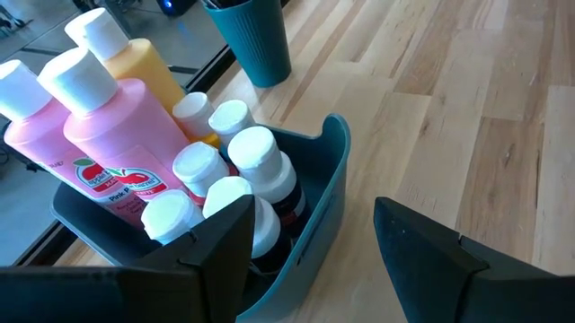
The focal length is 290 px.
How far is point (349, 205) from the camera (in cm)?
23.7
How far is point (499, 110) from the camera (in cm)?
25.2
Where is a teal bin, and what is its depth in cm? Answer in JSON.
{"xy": [250, 21], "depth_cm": 29.3}
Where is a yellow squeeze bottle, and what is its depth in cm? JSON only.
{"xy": [130, 58], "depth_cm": 18.6}
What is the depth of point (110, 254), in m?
0.172
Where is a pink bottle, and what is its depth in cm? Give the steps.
Position in the image: (120, 126)
Opposite edges: (93, 157), (147, 90)
Size in the image = √((147 - 93)² + (157 - 90)²) = 86 px
Actual size ≈ 4.6 cm
Distance from the camera = focal length × actual size / size in the image = 290 × 4.6 / 86 = 15.5 cm
